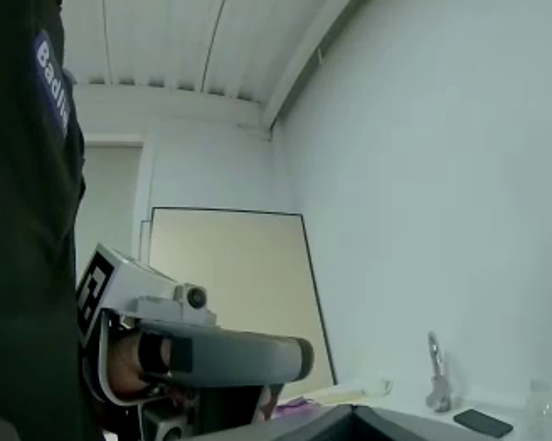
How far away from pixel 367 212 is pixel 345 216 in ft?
0.59

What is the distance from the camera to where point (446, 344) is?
1.969ft

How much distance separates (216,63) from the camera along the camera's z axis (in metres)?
2.03

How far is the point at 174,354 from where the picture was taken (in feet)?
0.42

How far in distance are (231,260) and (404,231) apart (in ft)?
3.19

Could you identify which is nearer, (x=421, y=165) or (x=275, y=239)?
(x=421, y=165)

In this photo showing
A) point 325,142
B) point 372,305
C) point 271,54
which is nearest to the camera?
point 372,305

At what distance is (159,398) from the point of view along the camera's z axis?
0.15 metres

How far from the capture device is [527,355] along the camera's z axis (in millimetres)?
353

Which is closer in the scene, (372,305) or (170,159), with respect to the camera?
(372,305)

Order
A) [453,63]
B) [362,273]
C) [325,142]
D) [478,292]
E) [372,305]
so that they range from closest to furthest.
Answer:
1. [478,292]
2. [453,63]
3. [372,305]
4. [362,273]
5. [325,142]

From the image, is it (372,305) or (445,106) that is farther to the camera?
(372,305)

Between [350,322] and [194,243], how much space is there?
0.95 meters

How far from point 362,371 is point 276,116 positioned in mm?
2232

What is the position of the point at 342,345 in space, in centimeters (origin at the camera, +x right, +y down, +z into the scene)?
(32.0, 64.7, 118.1)

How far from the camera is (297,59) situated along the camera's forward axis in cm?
177.3

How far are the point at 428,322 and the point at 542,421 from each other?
56.5cm

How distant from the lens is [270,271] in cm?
150.2

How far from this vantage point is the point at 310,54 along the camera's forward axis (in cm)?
171.8

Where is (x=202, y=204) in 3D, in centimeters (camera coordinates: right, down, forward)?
(-53.5, -12.3, 197.5)

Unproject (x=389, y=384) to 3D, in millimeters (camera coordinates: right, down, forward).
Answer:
(412, 635, 779)

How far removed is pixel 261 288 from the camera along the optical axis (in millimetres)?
1437

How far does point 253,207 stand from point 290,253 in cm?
60.0
